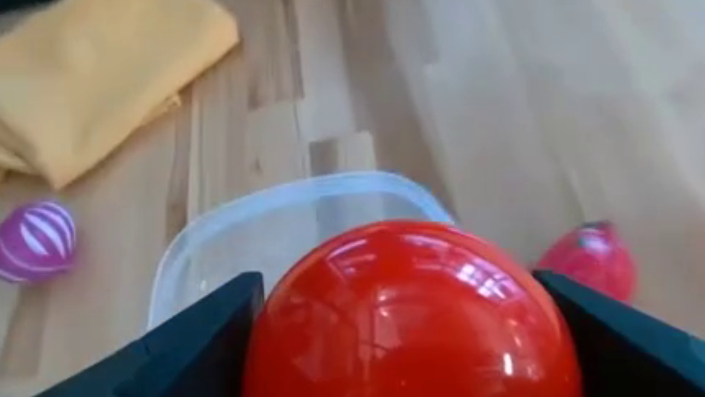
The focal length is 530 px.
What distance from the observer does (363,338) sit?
72 mm

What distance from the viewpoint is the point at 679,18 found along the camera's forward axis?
0.369 m

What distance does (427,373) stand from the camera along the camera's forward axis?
0.231 feet

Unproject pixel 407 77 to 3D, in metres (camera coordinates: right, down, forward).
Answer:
(0.040, -0.087, 0.384)

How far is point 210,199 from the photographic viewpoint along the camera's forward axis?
360 mm

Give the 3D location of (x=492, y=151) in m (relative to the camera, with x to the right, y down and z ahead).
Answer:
(0.090, -0.030, 0.343)

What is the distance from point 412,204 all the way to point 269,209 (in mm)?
93

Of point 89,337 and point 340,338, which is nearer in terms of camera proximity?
point 340,338

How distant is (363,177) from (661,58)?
8.52 inches

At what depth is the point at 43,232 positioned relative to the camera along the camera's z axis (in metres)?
0.325

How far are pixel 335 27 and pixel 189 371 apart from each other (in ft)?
1.269

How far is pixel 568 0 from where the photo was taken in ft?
1.295

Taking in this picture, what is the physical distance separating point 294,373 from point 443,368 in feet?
0.068

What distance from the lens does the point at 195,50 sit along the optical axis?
16.20 inches

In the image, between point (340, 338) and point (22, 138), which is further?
point (22, 138)

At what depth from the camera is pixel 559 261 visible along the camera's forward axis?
26.2 cm

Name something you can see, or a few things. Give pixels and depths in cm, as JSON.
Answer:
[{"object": "shiny red round fruit", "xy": [415, 358], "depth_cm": 7.1}]

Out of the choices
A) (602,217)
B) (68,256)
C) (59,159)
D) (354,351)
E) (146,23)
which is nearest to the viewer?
(354,351)
